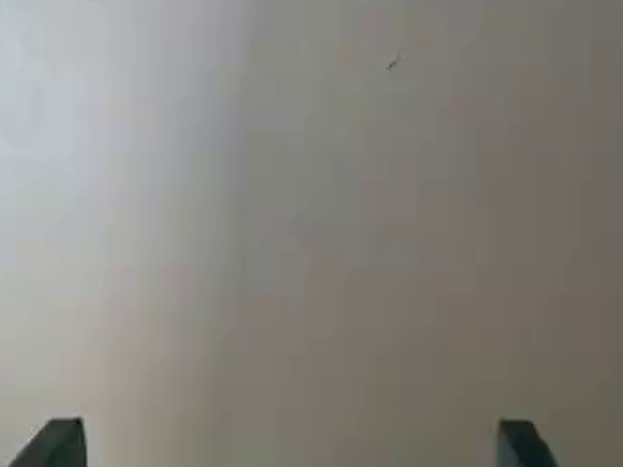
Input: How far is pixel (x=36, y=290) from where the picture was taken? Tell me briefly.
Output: About 59.1 cm.
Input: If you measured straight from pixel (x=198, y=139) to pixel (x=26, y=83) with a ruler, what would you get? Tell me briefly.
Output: roughly 13.6 cm
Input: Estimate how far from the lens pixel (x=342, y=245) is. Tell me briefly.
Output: Roughly 55.1 cm from the viewpoint.
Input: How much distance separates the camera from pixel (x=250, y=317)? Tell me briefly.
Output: Approximately 58.3 cm.
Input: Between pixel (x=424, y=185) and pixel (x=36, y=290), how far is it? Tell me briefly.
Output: Estimated: 33.2 cm.
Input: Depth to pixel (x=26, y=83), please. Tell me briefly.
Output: Close to 52.3 cm.
